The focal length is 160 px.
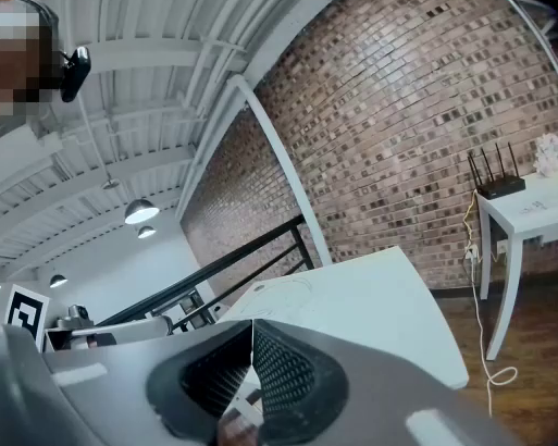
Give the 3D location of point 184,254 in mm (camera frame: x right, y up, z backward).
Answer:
(-3295, -1042, -5075)

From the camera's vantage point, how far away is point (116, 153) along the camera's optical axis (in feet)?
5.273

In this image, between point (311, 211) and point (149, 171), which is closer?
point (311, 211)

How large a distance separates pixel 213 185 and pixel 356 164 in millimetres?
2223

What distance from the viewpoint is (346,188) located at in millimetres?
1268

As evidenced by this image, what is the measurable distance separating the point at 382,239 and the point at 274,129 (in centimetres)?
125.4

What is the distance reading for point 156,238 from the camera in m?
4.551

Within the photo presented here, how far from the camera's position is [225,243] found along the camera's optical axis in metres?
3.102

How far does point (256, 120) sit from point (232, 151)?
1.925 ft

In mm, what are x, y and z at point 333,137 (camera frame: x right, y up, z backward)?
(419, 648, -1188)

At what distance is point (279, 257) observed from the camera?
135.4 centimetres

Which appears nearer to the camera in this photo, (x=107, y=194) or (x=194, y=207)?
(x=107, y=194)

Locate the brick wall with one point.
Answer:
(399, 108)

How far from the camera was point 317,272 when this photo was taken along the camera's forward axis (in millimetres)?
752

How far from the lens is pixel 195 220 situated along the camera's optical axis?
3925 millimetres

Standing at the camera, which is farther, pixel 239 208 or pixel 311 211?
pixel 239 208

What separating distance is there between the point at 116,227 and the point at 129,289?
2.044m

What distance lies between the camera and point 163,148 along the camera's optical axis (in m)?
2.236
